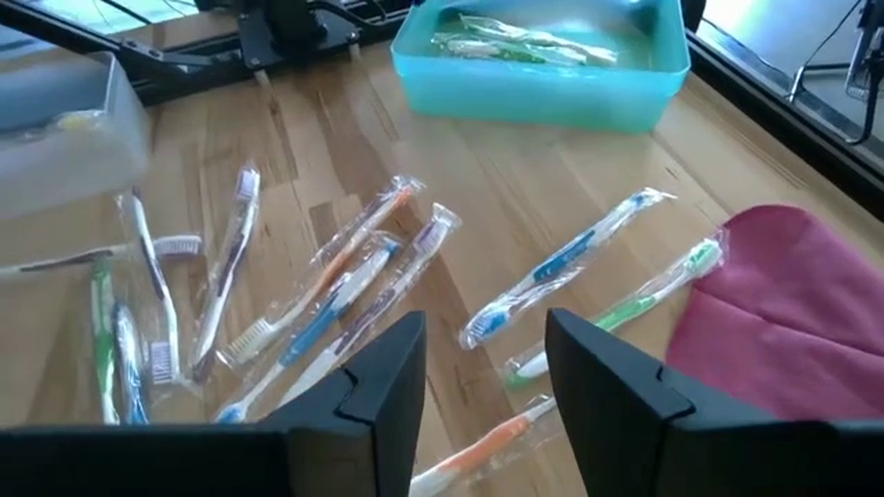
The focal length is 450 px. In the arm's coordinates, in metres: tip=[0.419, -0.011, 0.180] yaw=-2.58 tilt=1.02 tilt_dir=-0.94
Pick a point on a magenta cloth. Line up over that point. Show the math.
Magenta cloth: pixel (778, 340)
Where the gripper would land: (509, 476)
Error right in the picture ≈ 0.178 m
Error up in the picture ≈ 0.075 m
Picture right, in the arm's axes = (cos(yaw), sin(yaw)) = (cos(-2.58), sin(-2.58)) = (-0.846, -0.533)
Picture up, in the arm's axes = (-sin(yaw), cos(yaw)) = (0.533, -0.846)
Move = error right * picture right + error up * picture up = 0.178 * (-0.846, -0.533) + 0.075 * (0.533, -0.846) = (-0.111, -0.158) m
New position = tip + move = (0.419, -0.011) + (-0.111, -0.158) = (0.308, -0.169) m
Length of the move = sqrt((-0.111)^2 + (-0.158)^2) = 0.193 m
Lined up before moving (within 0.02 m)? 0.193 >= 0.02, so no
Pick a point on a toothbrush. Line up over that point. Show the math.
Toothbrush: pixel (246, 193)
Where the gripper would land: (509, 476)
Error right in the picture ≈ -0.206 m
Error up in the picture ≈ 0.217 m
Picture right, in the arm's axes = (cos(yaw), sin(yaw)) = (cos(-2.58), sin(-2.58)) = (-0.846, -0.533)
Picture up, in the arm's axes = (-sin(yaw), cos(yaw)) = (0.533, -0.846)
Move = error right * picture right + error up * picture up = -0.206 * (-0.846, -0.533) + 0.217 * (0.533, -0.846) = (0.290, -0.074) m
New position = tip + move = (0.419, -0.011) + (0.290, -0.074) = (0.709, -0.085) m
Length of the move = sqrt(0.290^2 + (-0.074)^2) = 0.299 m
Lined up before moving (within 0.02 m)? 0.299 >= 0.02, so no
